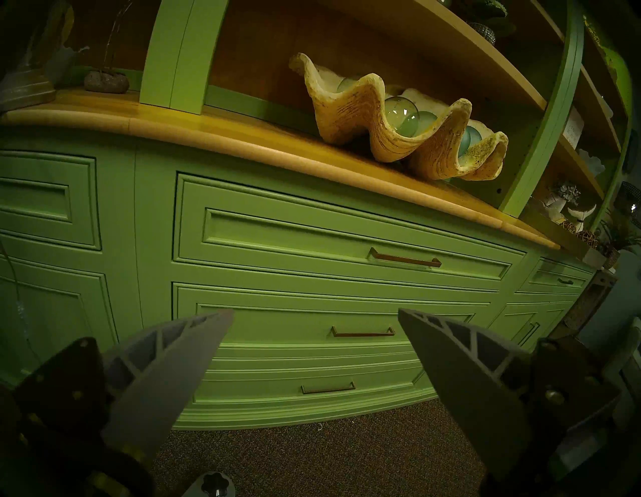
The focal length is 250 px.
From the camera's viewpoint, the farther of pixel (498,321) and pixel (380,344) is pixel (498,321).
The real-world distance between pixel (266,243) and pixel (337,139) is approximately 0.339 m.
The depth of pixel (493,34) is 0.455 m.
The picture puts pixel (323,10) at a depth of 0.533 m.
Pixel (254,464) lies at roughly 0.590 m from the camera.
